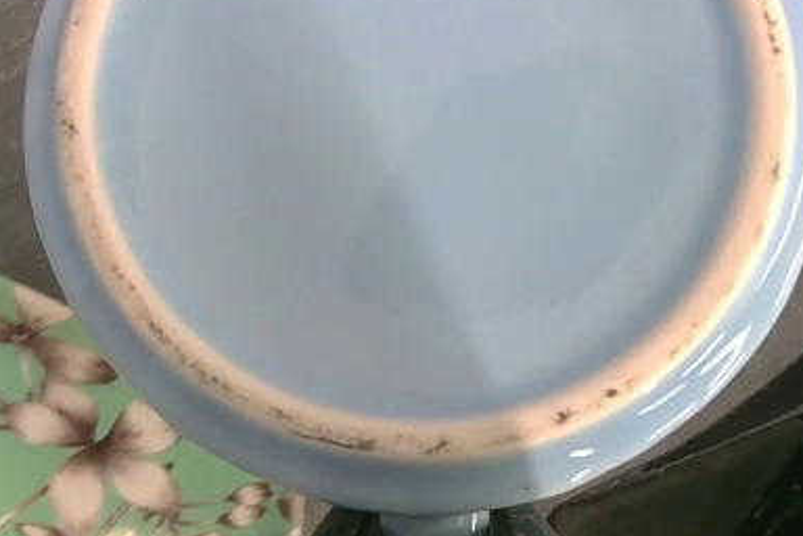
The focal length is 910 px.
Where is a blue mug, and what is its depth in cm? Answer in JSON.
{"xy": [427, 158], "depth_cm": 10.4}
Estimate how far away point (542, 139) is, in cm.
10.4
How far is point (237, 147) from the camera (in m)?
0.103
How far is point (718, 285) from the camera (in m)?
0.101
